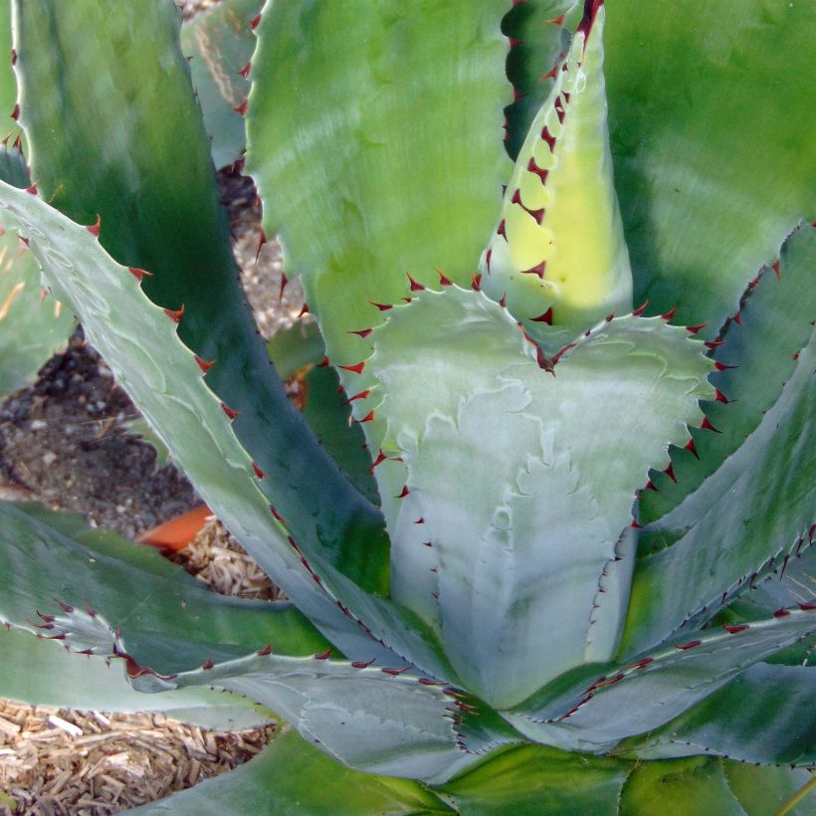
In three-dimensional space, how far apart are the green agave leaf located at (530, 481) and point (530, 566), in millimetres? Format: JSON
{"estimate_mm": 89}
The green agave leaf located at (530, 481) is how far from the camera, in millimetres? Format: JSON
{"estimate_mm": 996}
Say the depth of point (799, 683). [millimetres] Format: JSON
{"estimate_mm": 1131}
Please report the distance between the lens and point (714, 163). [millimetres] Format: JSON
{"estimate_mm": 1131}
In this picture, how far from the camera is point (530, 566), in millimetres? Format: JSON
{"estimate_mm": 1057}
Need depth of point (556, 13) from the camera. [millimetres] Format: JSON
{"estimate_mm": 1178}
